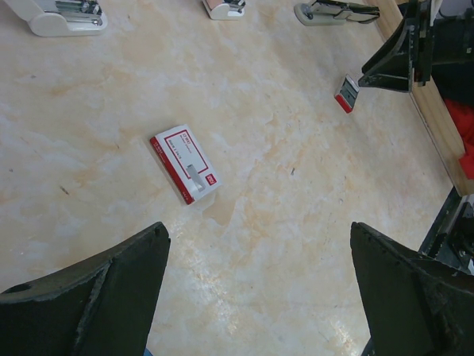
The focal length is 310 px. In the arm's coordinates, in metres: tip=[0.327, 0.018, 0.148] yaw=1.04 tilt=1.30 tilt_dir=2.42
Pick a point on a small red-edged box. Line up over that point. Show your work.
Small red-edged box: pixel (184, 159)
Where the gripper would land: (166, 265)
Gap right in the picture ≈ 0.002 m
Gap up in the picture ≈ 0.094 m
Picture right, in the arm's axes = (cos(yaw), sin(yaw)) = (cos(1.04), sin(1.04)) = (0.506, 0.862)
Picture up, in the arm's axes = (-sin(yaw), cos(yaw)) = (-0.862, 0.506)
Move = gap right × picture right + gap up × picture up = 0.002 × (0.506, 0.862) + 0.094 × (-0.862, 0.506) = (-0.080, 0.049) m
Goal = tip + move = (0.327, 0.018) + (-0.080, 0.049) = (0.247, 0.067) m
Length of the move = √((-0.080)² + 0.049²) = 0.094 m
Lined up before moving (within 0.02 m)? 0.094 ≥ 0.02, so no
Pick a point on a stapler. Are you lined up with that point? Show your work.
Stapler: pixel (50, 17)
Where the gripper would land: (166, 265)
Gap right in the picture ≈ -0.121 m
Gap up in the picture ≈ 0.172 m
Picture right, in the arm's axes = (cos(yaw), sin(yaw)) = (cos(1.04), sin(1.04)) = (0.506, 0.862)
Picture up, in the arm's axes = (-sin(yaw), cos(yaw)) = (-0.862, 0.506)
Move = gap right × picture right + gap up × picture up = -0.121 × (0.506, 0.862) + 0.172 × (-0.862, 0.506) = (-0.209, -0.017) m
Goal = tip + move = (0.327, 0.018) + (-0.209, -0.017) = (0.118, 0.001) m
Length of the move = √((-0.209)² + (-0.017)²) = 0.210 m
Lined up (within 0.02 m)? 0.210 ≥ 0.02, so no
